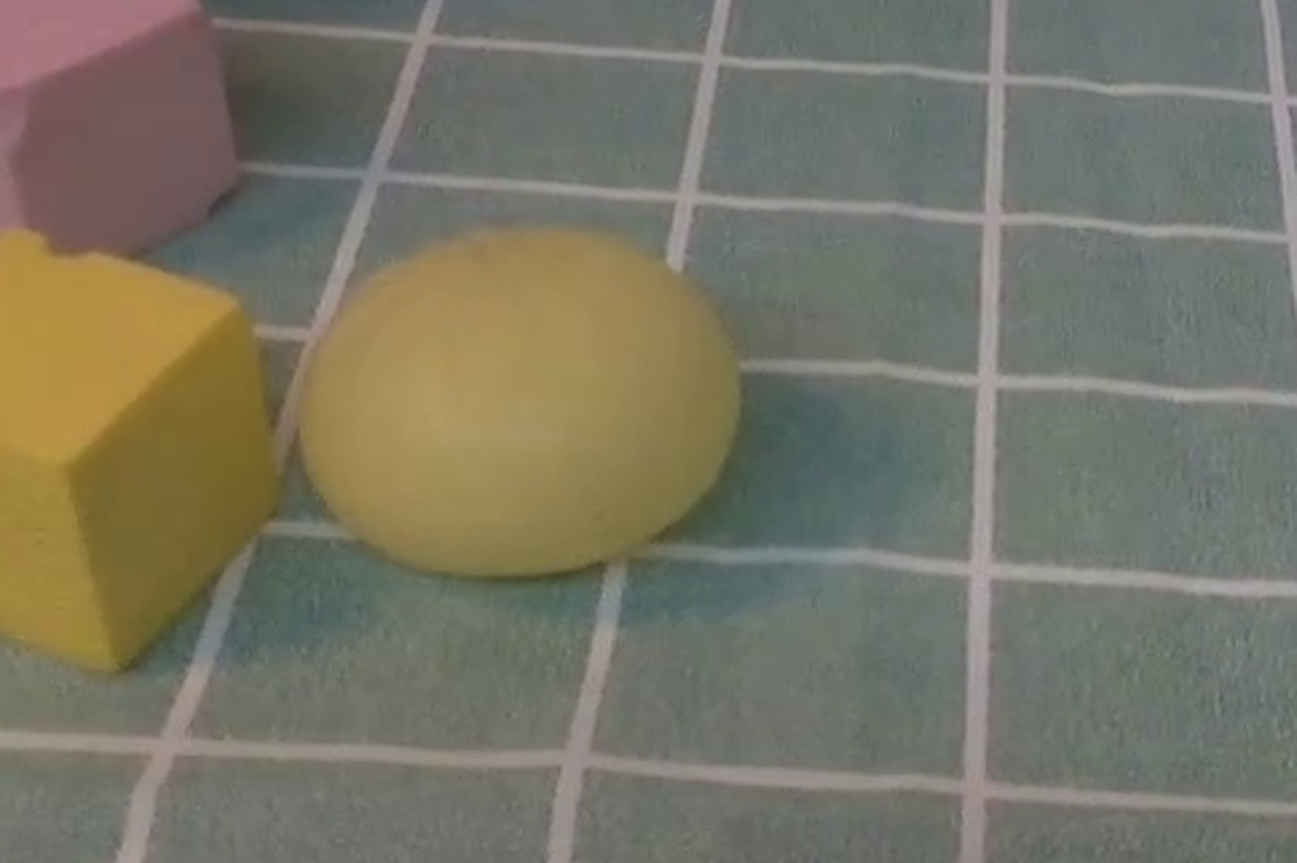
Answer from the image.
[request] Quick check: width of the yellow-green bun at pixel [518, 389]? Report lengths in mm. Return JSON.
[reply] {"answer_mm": 55}
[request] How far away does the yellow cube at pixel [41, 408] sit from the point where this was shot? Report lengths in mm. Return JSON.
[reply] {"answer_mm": 285}
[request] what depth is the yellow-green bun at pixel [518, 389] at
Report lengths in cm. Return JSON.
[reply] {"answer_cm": 29.9}
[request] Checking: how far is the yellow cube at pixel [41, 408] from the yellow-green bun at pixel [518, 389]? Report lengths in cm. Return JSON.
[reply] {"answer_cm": 5.5}
